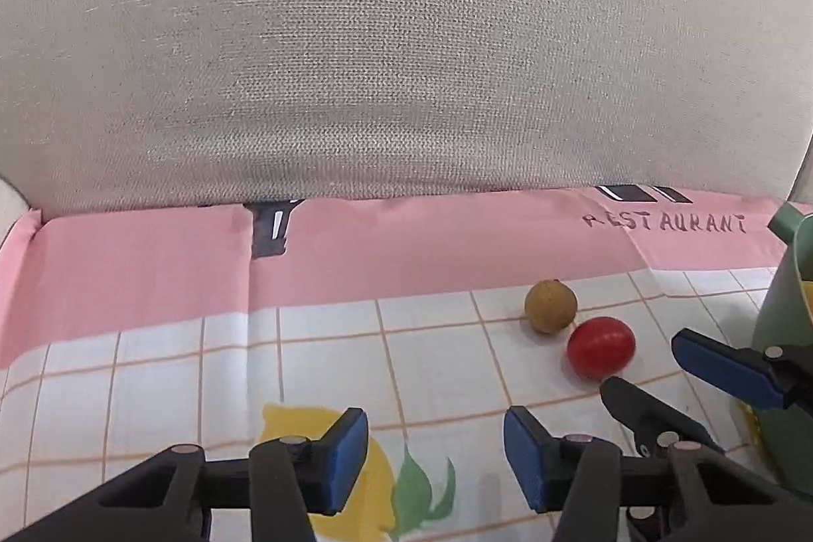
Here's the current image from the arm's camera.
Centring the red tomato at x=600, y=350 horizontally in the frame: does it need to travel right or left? Left.
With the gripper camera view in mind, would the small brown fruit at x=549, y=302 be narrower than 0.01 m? No.
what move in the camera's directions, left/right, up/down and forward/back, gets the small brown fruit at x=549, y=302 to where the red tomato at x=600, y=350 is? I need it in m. 0.021 m right, then 0.021 m down, then 0.014 m back.
